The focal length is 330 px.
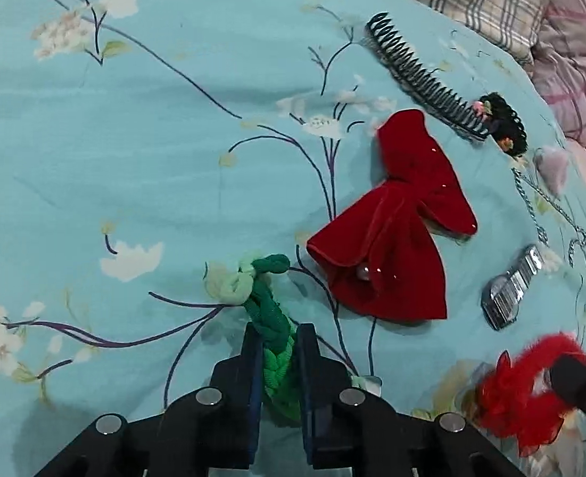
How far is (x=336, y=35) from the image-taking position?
0.212 meters

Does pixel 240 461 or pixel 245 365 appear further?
pixel 245 365

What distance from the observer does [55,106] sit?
0.432 feet

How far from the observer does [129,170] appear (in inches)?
5.43

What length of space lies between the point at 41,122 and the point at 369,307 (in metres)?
0.186

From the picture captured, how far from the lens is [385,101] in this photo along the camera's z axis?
0.670 ft

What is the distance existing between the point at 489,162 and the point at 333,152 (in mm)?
142

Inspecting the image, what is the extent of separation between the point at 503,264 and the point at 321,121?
0.150m

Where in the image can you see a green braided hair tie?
[267, 305]

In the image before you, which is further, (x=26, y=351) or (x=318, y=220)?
(x=318, y=220)

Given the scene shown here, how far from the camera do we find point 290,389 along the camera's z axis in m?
0.108

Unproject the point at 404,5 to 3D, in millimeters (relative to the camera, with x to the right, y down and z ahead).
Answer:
(131, -269, 294)

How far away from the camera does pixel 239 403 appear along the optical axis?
77mm

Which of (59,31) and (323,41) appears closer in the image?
(59,31)

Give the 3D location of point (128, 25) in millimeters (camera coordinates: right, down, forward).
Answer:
(-103, -138, 159)

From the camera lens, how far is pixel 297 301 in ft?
0.451

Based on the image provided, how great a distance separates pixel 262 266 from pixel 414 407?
0.095m

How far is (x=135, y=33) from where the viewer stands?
0.160 meters
